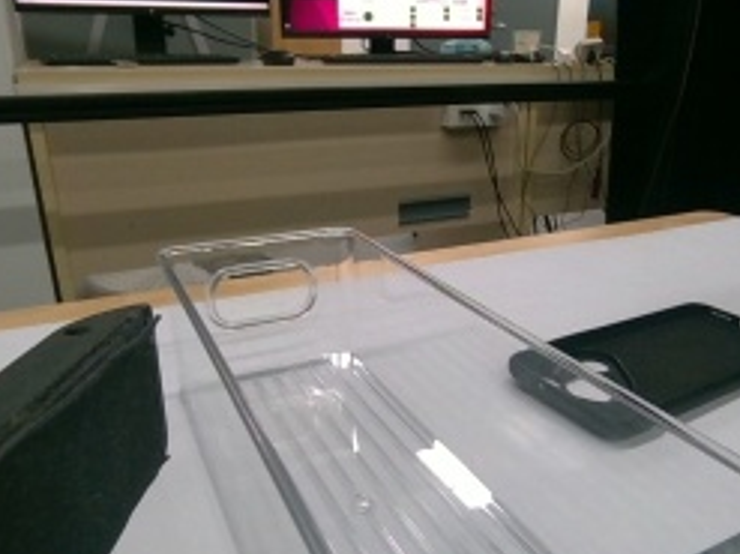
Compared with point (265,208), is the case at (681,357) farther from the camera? no
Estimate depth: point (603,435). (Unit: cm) 18.2
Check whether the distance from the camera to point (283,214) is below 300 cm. yes
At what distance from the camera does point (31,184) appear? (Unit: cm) 129.5
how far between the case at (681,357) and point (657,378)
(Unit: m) 0.031
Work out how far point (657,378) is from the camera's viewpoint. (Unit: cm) 33.4
